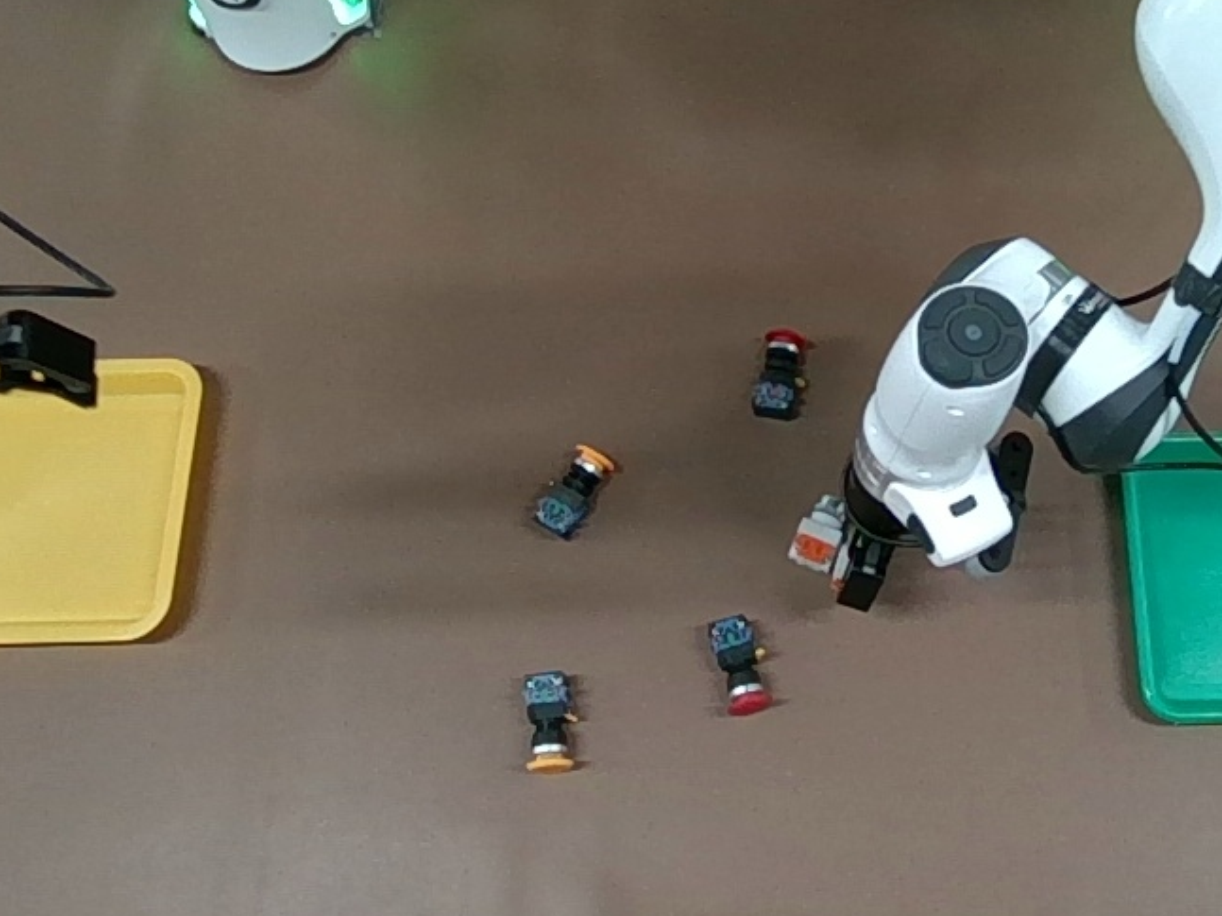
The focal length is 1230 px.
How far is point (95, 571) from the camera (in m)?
1.10
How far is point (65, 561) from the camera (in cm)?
110.2
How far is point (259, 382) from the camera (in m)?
1.16
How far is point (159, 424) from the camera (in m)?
1.14
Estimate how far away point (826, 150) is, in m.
1.23
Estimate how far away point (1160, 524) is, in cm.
108.6
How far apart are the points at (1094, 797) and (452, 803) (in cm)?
53.4
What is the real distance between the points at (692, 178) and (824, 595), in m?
0.45
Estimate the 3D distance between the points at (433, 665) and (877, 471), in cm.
45.0
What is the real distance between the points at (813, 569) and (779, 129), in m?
0.46
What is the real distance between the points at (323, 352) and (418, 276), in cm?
11.4
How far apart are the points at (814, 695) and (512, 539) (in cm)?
30.3
